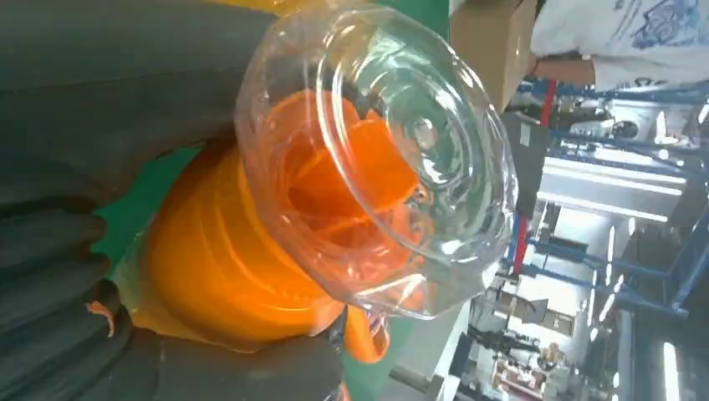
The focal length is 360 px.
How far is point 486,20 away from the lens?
0.705m
